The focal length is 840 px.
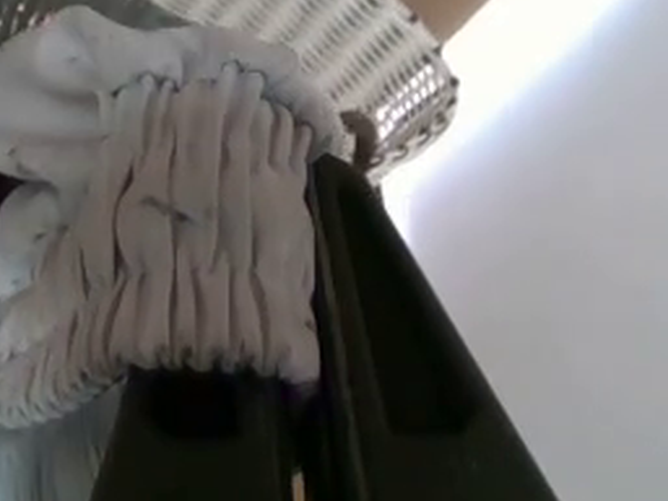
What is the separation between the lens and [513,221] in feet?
2.99

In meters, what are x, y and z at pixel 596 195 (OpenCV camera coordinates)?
(0.241, -0.052, 0.830)

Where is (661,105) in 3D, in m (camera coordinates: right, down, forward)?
(0.284, -0.129, 0.786)

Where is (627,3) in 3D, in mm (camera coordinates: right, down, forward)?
(274, -234, 835)

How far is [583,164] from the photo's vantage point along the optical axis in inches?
33.34

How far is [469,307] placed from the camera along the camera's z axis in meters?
0.94

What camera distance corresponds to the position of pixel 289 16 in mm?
674

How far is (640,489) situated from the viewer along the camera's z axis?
29.48 inches

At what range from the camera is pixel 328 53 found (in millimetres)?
682

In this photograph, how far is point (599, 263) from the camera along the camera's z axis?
2.674 ft

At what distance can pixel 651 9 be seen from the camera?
31.98 inches

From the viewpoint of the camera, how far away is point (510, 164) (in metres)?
0.93
